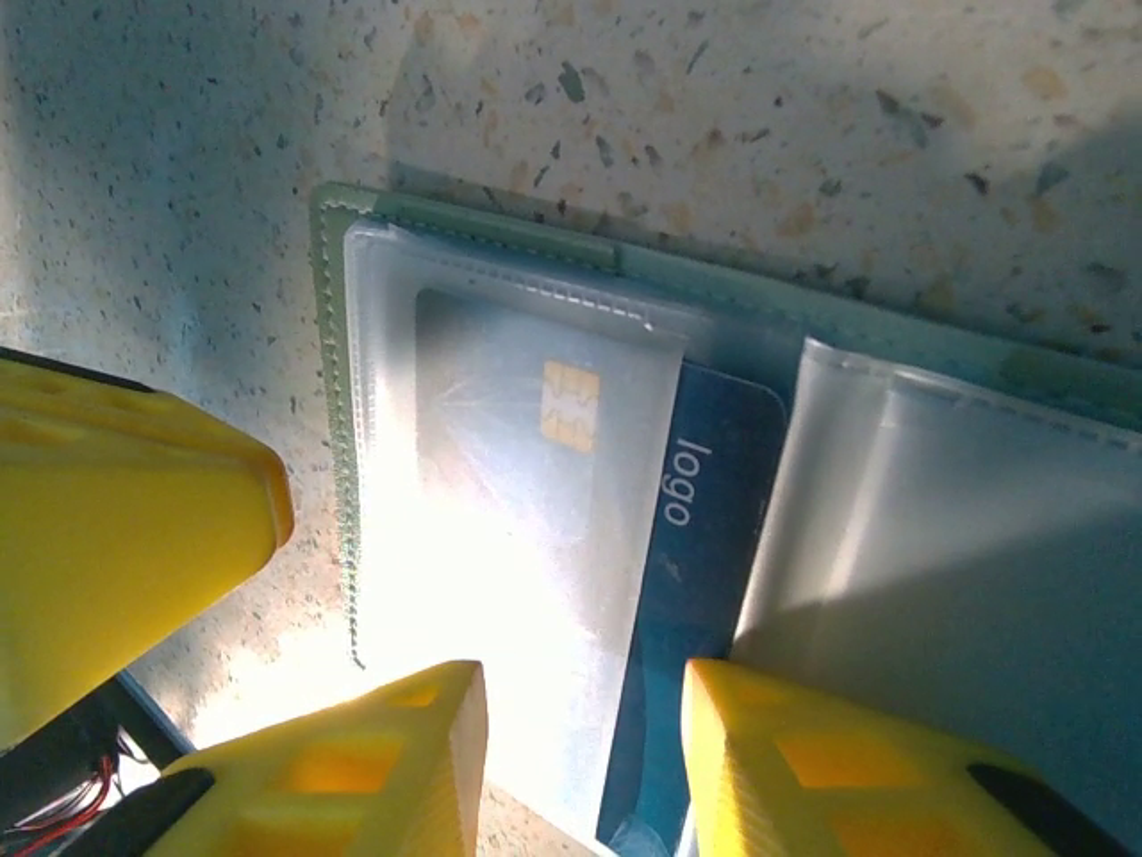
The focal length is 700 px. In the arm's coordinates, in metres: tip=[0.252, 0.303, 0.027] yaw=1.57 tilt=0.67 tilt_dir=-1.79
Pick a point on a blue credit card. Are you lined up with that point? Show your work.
Blue credit card: at (727, 427)
Going straight down, the gripper lands at: (634, 650)
Gap right in the picture: about 0.013 m
Gap up in the picture: about 0.037 m
Picture right, in the arm's axes = (cos(yaw), sin(yaw)) = (cos(1.57), sin(1.57)) = (0.001, 1.000)
Picture up, in the arm's axes = (-sin(yaw), cos(yaw)) = (-1.000, 0.001)
Move = gap right * picture right + gap up * picture up = 0.013 * (0.001, 1.000) + 0.037 * (-1.000, 0.001) = (-0.037, 0.013) m
New position = tip + move = (0.252, 0.303) + (-0.037, 0.013) = (0.215, 0.316) m
Distance to move = sqrt((-0.037)^2 + 0.013^2) = 0.039 m
Lined up (within 0.02 m)? 0.039 >= 0.02, so no
